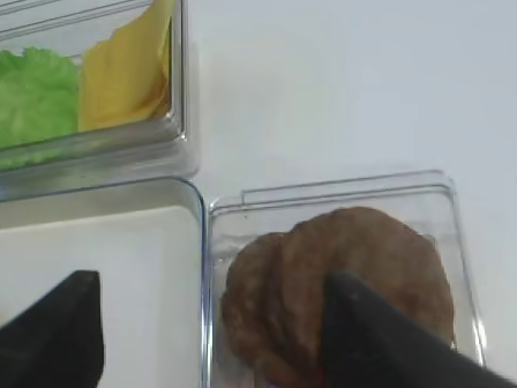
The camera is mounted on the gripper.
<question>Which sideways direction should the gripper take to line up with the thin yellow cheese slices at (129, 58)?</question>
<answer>left</answer>
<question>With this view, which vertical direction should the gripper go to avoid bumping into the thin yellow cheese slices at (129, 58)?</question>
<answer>down</answer>
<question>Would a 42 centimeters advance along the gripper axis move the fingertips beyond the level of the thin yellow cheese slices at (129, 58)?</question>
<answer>yes</answer>
